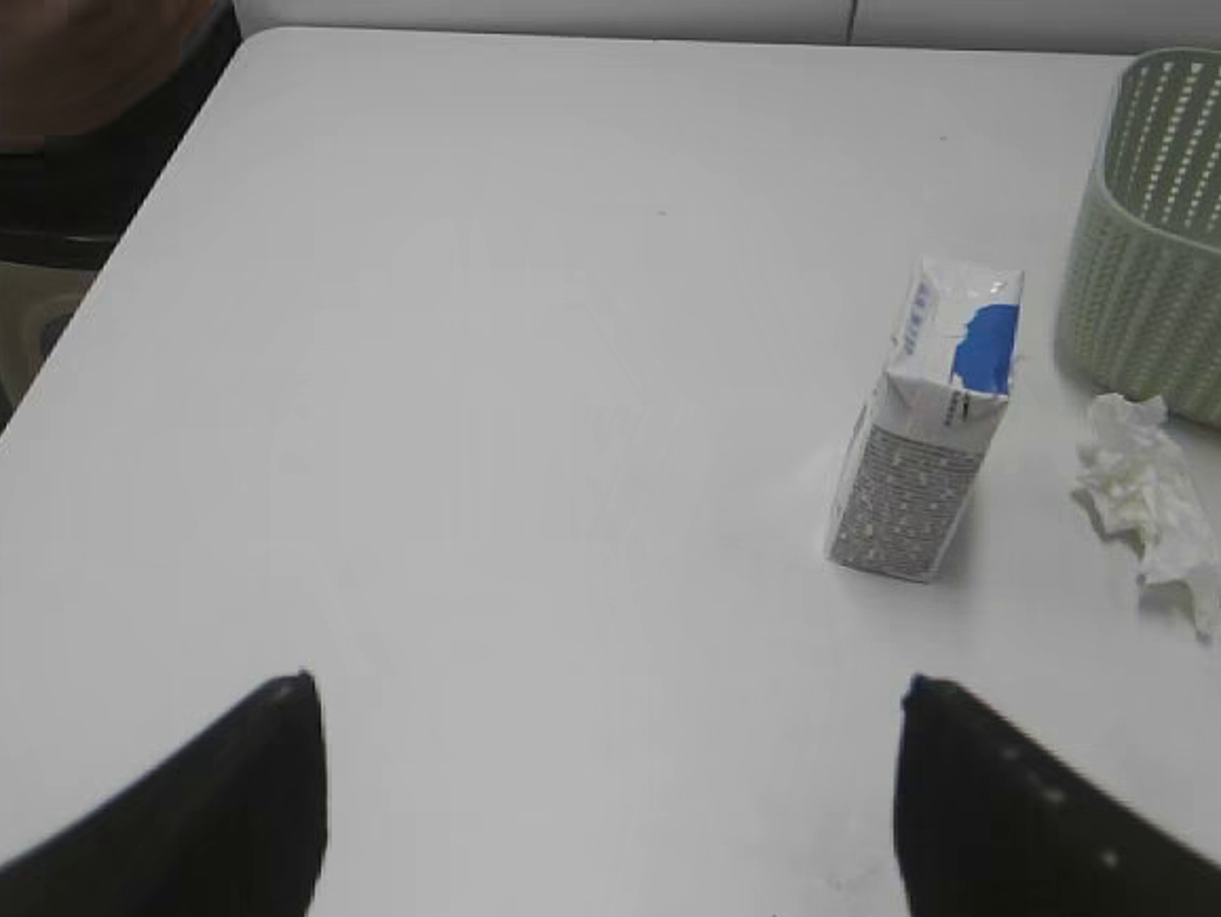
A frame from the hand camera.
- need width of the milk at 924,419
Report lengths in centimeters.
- 3.9 cm
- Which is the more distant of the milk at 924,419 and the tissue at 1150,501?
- the tissue
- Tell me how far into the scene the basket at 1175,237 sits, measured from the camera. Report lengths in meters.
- 0.384 m
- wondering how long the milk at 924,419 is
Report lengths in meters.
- 0.119 m
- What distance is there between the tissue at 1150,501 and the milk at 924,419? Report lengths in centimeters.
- 12.8 cm
